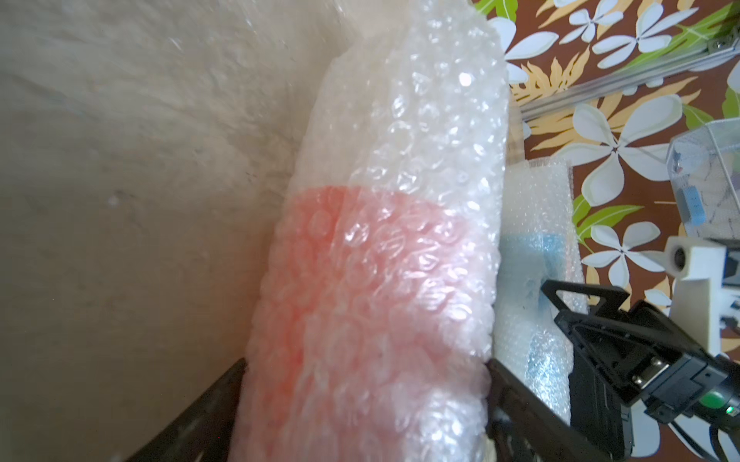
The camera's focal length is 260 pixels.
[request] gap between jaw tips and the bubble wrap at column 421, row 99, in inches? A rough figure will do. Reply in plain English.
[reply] 4 inches, roughly.
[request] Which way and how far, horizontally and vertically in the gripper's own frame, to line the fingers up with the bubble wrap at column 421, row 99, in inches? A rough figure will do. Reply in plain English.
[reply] It's 1 inch to the right and 3 inches up.
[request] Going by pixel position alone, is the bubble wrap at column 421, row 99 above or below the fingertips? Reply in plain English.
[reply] The bubble wrap at column 421, row 99 appears above the fingertips in the image.
